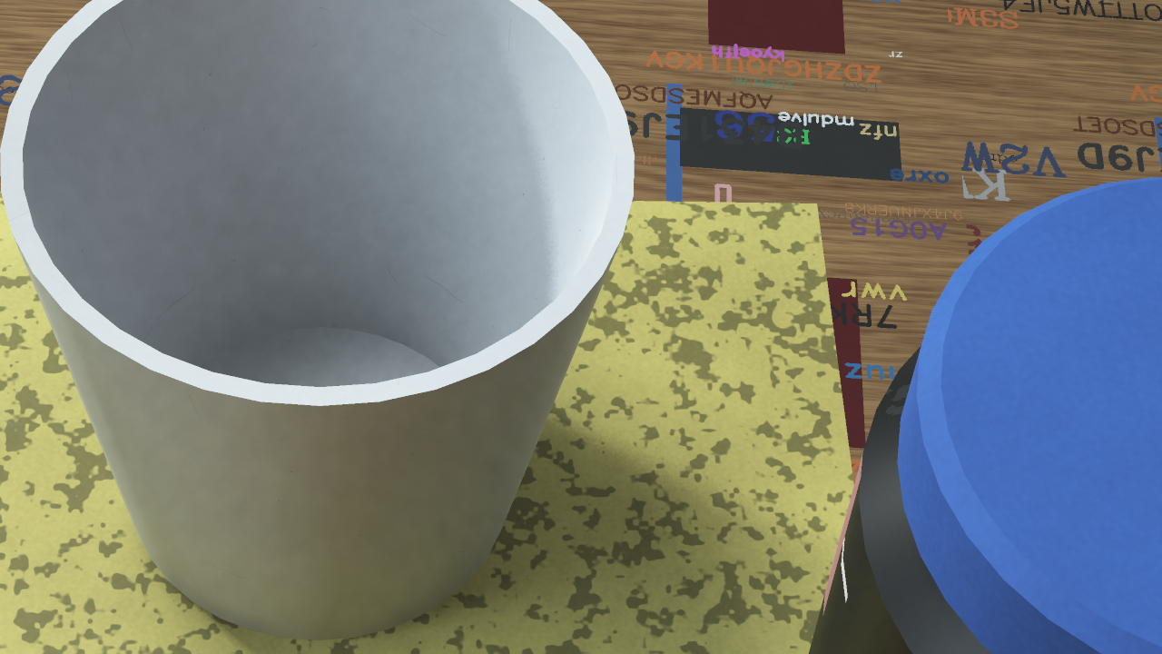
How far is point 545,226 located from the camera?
1.332 feet

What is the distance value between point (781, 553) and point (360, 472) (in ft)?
0.302

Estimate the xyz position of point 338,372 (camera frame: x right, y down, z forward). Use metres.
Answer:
(-0.039, 0.007, 0.442)

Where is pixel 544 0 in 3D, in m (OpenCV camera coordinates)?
(-0.020, -0.179, 1.496)

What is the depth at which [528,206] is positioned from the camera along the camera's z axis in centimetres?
40.9

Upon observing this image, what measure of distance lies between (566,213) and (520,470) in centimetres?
3.9

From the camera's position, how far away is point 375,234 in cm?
43.4

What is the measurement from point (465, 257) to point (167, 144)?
0.050m

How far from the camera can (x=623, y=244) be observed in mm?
469

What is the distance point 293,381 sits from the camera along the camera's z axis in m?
0.441

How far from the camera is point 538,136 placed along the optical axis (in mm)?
402

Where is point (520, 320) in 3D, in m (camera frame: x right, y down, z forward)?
(-0.009, -0.001, 0.419)

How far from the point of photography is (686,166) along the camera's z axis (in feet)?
4.685

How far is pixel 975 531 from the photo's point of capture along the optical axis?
0.825 ft

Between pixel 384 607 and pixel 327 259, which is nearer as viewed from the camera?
pixel 384 607

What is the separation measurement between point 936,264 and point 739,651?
3.266 ft

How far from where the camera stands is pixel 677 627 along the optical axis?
16.62 inches

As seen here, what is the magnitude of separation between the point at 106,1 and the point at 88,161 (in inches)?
0.93

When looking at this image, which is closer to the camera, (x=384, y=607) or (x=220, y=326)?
(x=384, y=607)

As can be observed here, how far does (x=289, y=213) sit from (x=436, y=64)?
40mm
